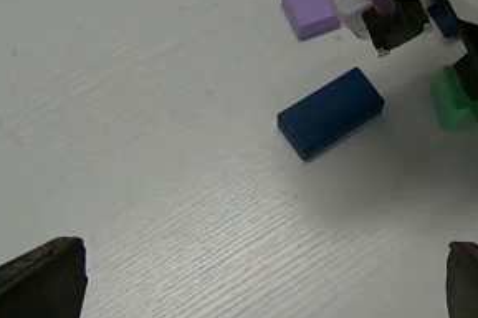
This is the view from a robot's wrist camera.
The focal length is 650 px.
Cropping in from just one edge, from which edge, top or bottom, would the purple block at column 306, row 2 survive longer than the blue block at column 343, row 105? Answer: bottom
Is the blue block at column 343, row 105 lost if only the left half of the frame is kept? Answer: yes
